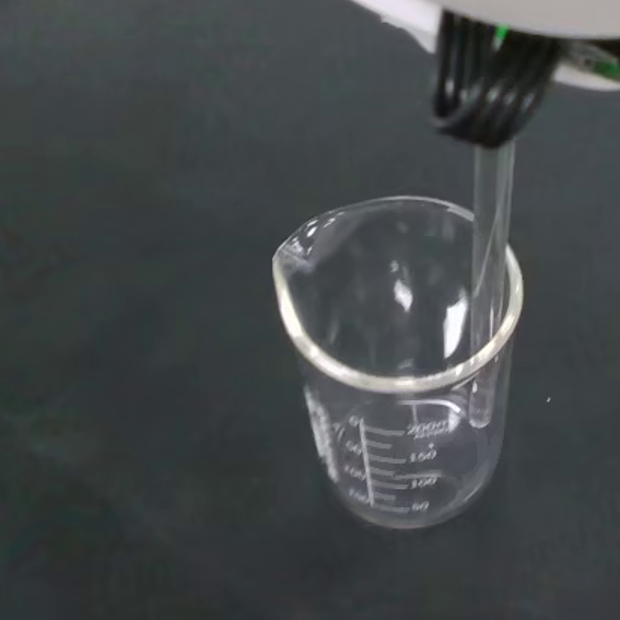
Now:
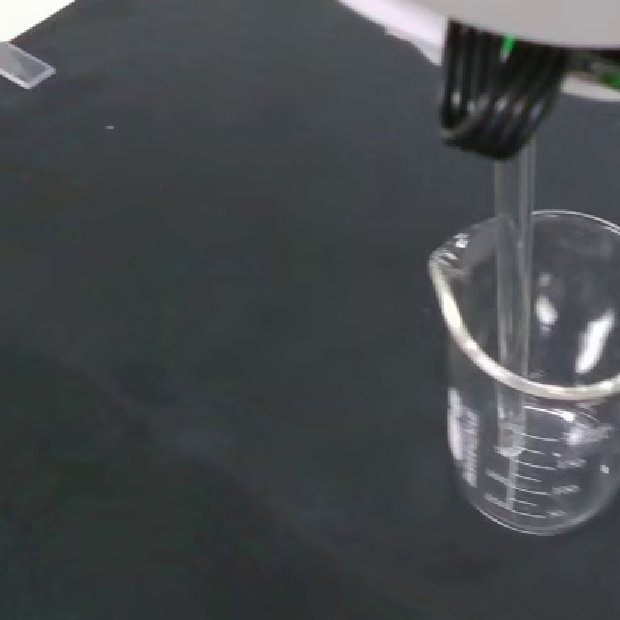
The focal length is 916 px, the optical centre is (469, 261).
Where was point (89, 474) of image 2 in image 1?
out of view
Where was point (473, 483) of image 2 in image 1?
[336, 480]
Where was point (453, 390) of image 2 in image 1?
[306, 386]
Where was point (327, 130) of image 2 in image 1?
[206, 116]
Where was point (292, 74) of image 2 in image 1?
[173, 59]
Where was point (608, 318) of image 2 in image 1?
[463, 302]
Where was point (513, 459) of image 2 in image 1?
[365, 455]
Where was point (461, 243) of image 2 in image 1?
[311, 231]
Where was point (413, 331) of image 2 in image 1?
hidden
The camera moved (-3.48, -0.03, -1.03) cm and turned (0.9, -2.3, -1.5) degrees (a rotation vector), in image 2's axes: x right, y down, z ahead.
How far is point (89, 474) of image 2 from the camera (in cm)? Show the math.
Match in image 1: out of view, so can't triangulate
Estimated depth ≈ 33.5 cm
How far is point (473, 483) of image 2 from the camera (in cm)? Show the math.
Match in image 1: (336, 480)
Lens distortion: small
Corrected for the turn = (336, 480) rotated by (-0.9, 2.3, 1.5) degrees = (367, 491)
Disparity in x = 367 - 473 = -106 px
Pixels from centre = 367 - 469 = -102 px
Depth = (focal length * move right - pixels from centre * move ahead) / disparity = (916 * (-3.48) - (-102) * (-1.03)) / (-106) = (-3187.68 - 105.06) / (-106) = -3292.74 / (-106) = 31.1 cm
